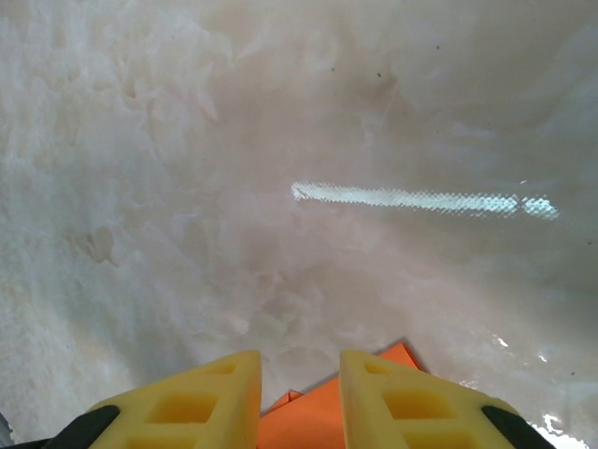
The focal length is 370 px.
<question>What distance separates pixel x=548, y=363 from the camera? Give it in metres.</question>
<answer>0.104 m</answer>
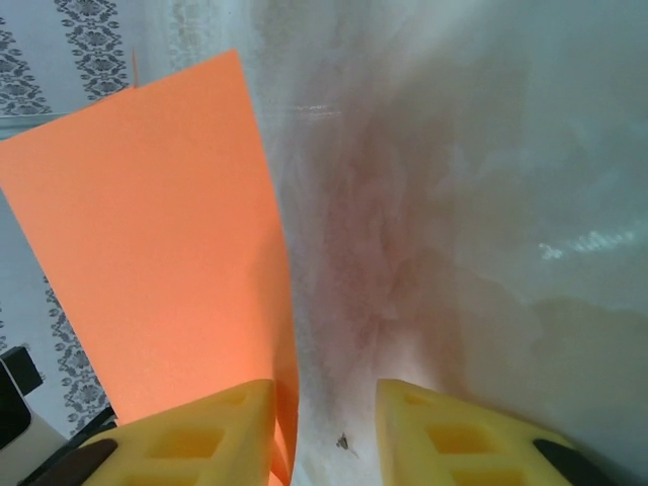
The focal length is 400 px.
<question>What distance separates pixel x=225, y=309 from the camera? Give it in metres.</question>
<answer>0.115 m</answer>
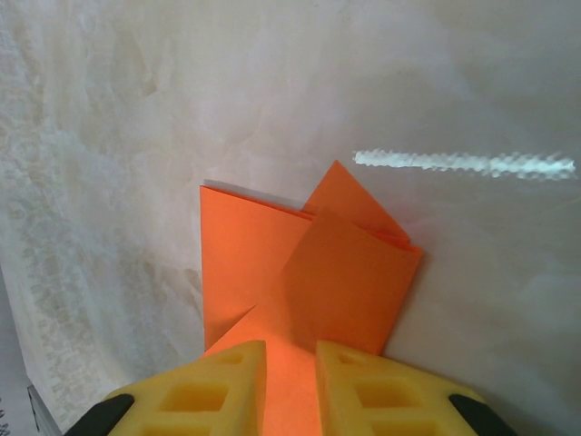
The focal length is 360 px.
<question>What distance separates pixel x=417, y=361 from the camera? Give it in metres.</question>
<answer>0.075 m</answer>
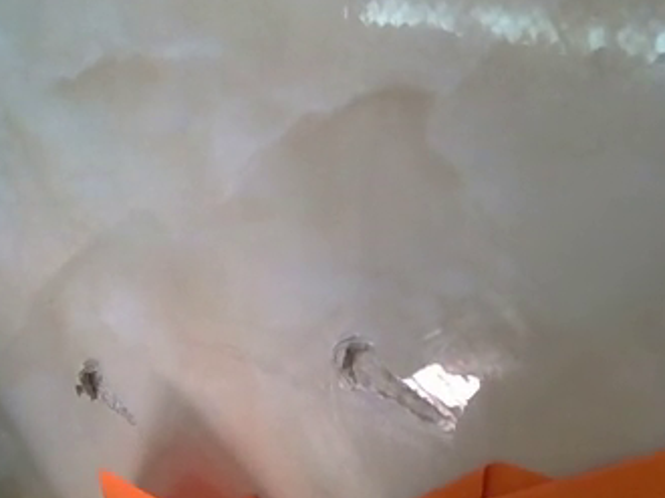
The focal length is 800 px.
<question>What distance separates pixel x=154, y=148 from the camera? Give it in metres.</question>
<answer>0.101 m</answer>
